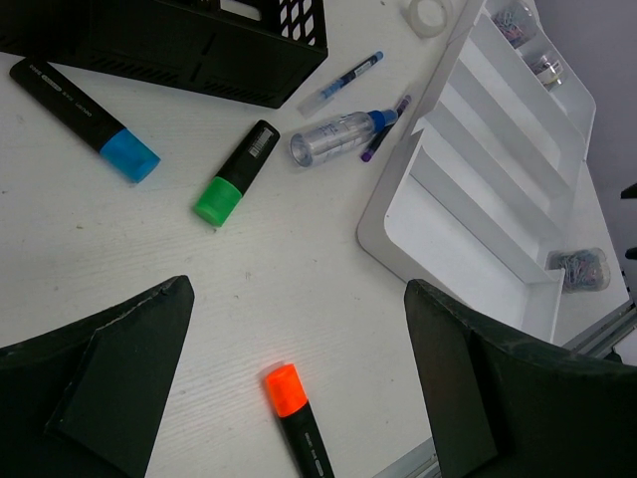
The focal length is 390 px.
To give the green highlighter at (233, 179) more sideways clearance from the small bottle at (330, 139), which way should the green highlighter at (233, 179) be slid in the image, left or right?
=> left
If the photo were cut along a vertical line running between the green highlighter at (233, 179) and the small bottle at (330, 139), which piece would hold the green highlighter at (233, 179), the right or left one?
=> left
